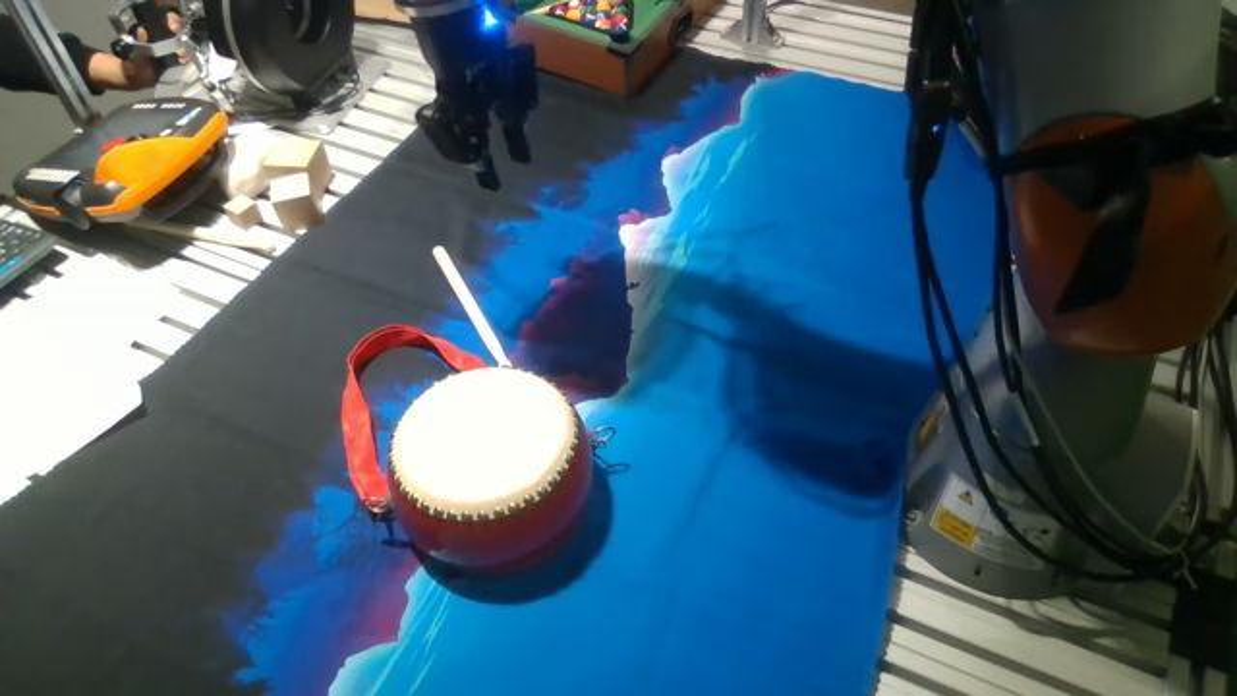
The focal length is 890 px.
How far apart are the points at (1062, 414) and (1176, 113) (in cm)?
26.4
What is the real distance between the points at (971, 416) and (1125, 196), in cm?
26.3
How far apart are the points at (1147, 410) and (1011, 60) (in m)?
0.30
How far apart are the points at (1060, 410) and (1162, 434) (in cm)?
7.7
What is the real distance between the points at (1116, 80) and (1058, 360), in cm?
16.5
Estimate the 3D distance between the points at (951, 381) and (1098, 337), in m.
0.22
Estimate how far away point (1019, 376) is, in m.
0.67
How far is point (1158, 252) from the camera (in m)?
0.47
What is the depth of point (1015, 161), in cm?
50.1
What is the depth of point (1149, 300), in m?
0.48
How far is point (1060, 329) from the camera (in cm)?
51.5
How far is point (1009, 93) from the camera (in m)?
0.49
